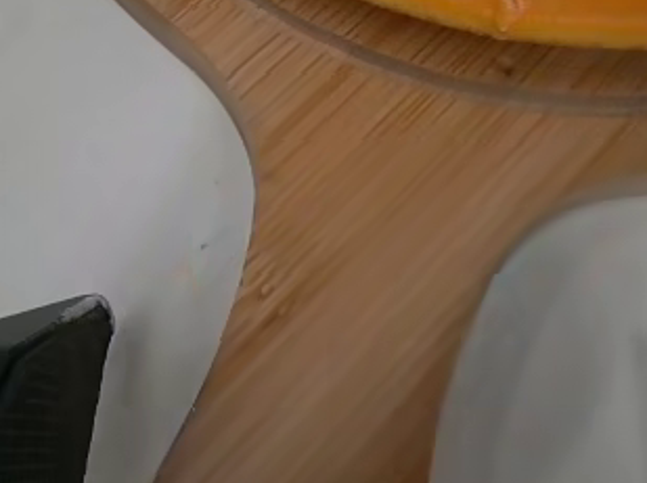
depth from camera for the spot at (327, 431)
Roughly is fine.
=> 0.10 m
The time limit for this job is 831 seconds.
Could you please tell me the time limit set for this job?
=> 831 seconds
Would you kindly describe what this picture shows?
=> A close view of a wooden board with a curved groove on a whitish surface, with part of an orange item at the top and a dark gripper tip at the lower left.
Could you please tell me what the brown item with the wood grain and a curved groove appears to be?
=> A wooden board
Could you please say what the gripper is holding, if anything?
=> Nothing that can be seen
Any idea how far the spot at (327, 431) is from pixel (287, 302)? Roughly is fine.
=> 0.02 m
Of pixel (262, 308) and pixel (51, 30), which lies nearer to the camera?
=> pixel (262, 308)
Judging from the image, how far is pixel (484, 233) from pixel (135, 389)? Roughly is fine.
=> 0.05 m
